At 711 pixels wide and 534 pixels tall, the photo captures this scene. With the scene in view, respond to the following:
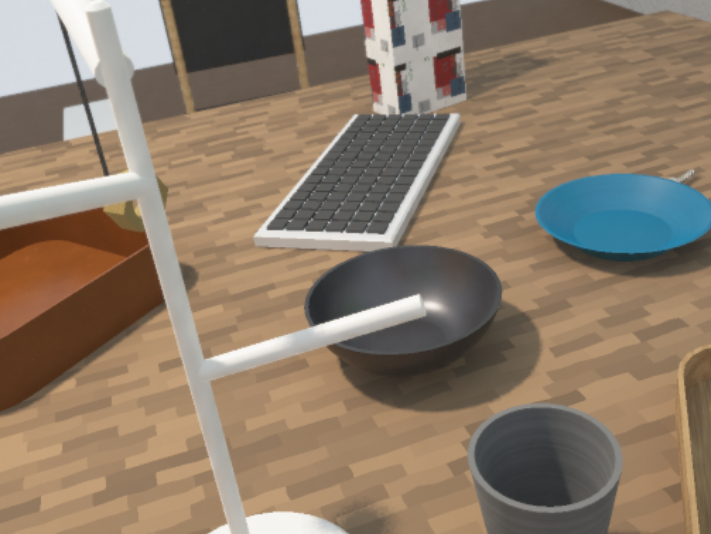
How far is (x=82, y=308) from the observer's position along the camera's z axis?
61.0cm

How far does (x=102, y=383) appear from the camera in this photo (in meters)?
0.591

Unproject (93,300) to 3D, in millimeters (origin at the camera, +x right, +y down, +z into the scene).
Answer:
(-196, 25, 617)

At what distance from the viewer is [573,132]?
87.7 centimetres

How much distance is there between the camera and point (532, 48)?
3.810 feet

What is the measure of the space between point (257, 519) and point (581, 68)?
812mm

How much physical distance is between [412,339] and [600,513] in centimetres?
24.5

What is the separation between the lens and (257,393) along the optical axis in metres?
0.558

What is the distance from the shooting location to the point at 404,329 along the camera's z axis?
23.30 inches

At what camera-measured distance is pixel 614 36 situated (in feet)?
3.826

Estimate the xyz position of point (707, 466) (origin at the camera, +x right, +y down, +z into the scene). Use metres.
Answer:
(0.193, 0.109, 0.446)

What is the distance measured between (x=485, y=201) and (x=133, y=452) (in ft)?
1.302

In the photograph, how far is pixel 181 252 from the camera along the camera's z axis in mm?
750

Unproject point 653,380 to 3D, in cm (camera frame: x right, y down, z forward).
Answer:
(19.0, 7.2, 51.6)

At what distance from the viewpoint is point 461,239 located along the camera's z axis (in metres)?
0.704
